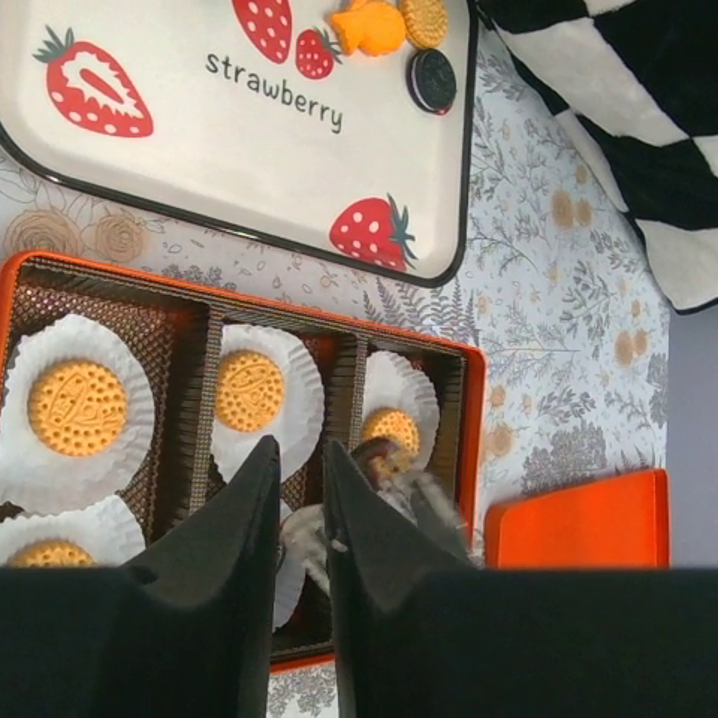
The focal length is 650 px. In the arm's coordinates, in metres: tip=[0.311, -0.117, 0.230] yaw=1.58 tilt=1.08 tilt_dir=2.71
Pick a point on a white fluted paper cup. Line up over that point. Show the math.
White fluted paper cup: at (51, 482)
Spot straight below the gripper: (40, 420)
Offset right in the image ≈ 0.007 m
Offset up in the image ≈ -0.031 m
Image right, in the arm's axes = (cos(yaw), sin(yaw)) = (cos(1.58), sin(1.58)) = (-0.009, 1.000)
Image up, in the arm's axes = (-sin(yaw), cos(yaw)) = (-1.000, -0.009)
Move = offset right × image right + offset up × image up = 0.007 × (-0.009, 1.000) + (-0.031) × (-1.000, -0.009) = (0.031, 0.007) m
Goal = tip + move = (0.311, -0.117) + (0.031, 0.007) = (0.342, -0.110) m
Distance to move = √(0.031² + 0.007²) = 0.032 m
Lined up already (within 0.02 m)? 0.032 ≥ 0.02, so no
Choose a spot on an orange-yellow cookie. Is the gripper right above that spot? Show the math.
Orange-yellow cookie: at (78, 404)
Spot straight below the gripper: (40, 420)
Offset right in the image ≈ 0.018 m
Offset up in the image ≈ 0.008 m
Image right, in the arm's axes = (cos(yaw), sin(yaw)) = (cos(1.58), sin(1.58)) = (-0.009, 1.000)
Image up, in the arm's axes = (-sin(yaw), cos(yaw)) = (-1.000, -0.009)
Move = offset right × image right + offset up × image up = 0.018 × (-0.009, 1.000) + 0.008 × (-1.000, -0.009) = (-0.008, 0.018) m
Goal = tip + move = (0.311, -0.117) + (-0.008, 0.018) = (0.303, -0.099) m
Distance to move = √((-0.008)² + 0.018²) = 0.01970 m
Lined up (within 0.02 m)? 0.01970 < 0.02, so yes
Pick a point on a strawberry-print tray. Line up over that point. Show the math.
Strawberry-print tray: at (192, 108)
Spot straight below the gripper: (40, 420)
Offset right in the image ≈ 0.084 m
Offset up in the image ≈ 0.181 m
Image right, in the arm's axes = (cos(yaw), sin(yaw)) = (cos(1.58), sin(1.58)) = (-0.009, 1.000)
Image up, in the arm's axes = (-sin(yaw), cos(yaw)) = (-1.000, -0.009)
Move = offset right × image right + offset up × image up = 0.084 × (-0.009, 1.000) + 0.181 × (-1.000, -0.009) = (-0.182, 0.082) m
Goal = tip + move = (0.311, -0.117) + (-0.182, 0.082) = (0.129, -0.035) m
Distance to move = √((-0.182)² + 0.082²) = 0.200 m
Lined up already (within 0.02 m)? 0.200 ≥ 0.02, so no
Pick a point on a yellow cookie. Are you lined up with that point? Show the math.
Yellow cookie: at (391, 422)
Spot straight below the gripper: (40, 420)
Offset right in the image ≈ 0.237 m
Offset up in the image ≈ -0.006 m
Image right, in the arm's axes = (cos(yaw), sin(yaw)) = (cos(1.58), sin(1.58)) = (-0.009, 1.000)
Image up, in the arm's axes = (-sin(yaw), cos(yaw)) = (-1.000, -0.009)
Move = offset right × image right + offset up × image up = 0.237 × (-0.009, 1.000) + (-0.006) × (-1.000, -0.009) = (0.004, 0.237) m
Goal = tip + move = (0.311, -0.117) + (0.004, 0.237) = (0.315, 0.120) m
Distance to move = √(0.004² + 0.237²) = 0.237 m
Lined up (within 0.02 m)? 0.237 ≥ 0.02, so no
